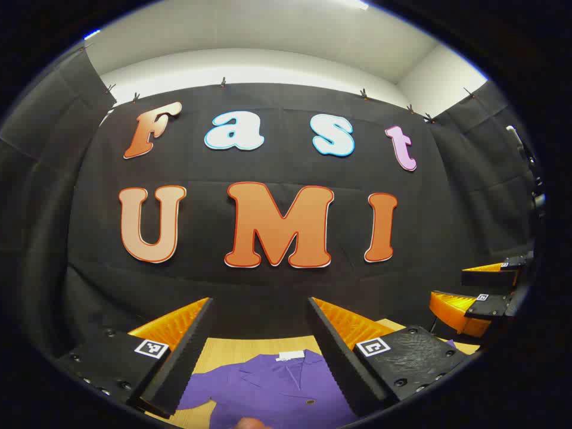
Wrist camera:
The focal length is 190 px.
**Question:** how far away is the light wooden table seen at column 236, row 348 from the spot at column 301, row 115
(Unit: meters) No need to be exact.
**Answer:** about 1.14 meters

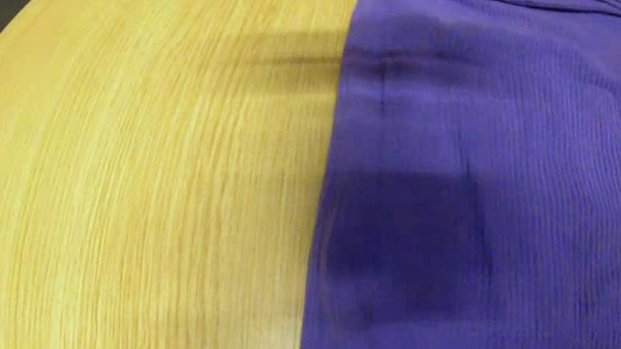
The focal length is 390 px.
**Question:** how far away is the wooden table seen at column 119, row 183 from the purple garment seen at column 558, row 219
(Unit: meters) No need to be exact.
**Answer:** about 0.20 meters

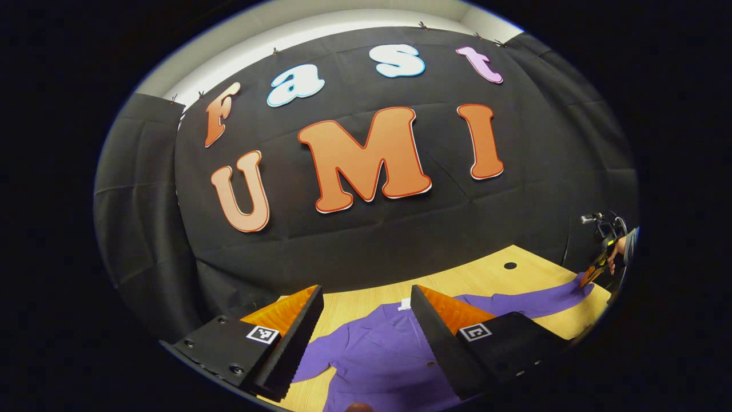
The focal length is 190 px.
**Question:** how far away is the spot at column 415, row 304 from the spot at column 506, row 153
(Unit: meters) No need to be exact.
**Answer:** about 0.72 meters

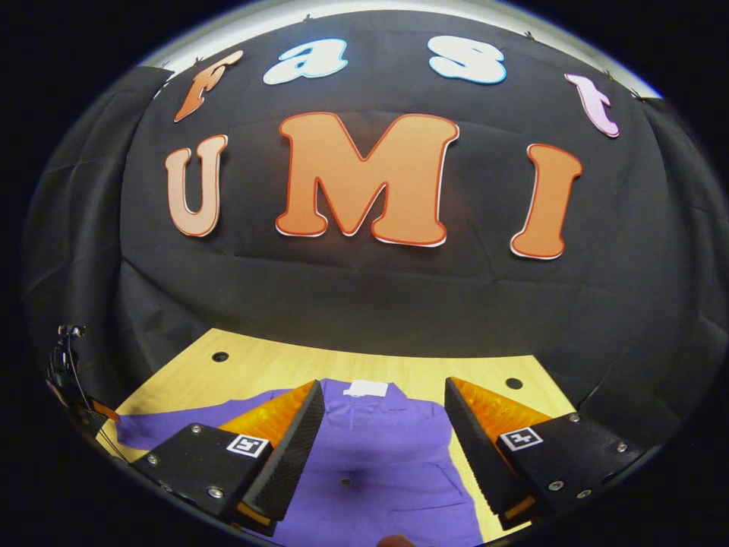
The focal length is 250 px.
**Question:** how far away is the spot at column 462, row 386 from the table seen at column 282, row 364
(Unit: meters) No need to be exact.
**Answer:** about 0.61 meters

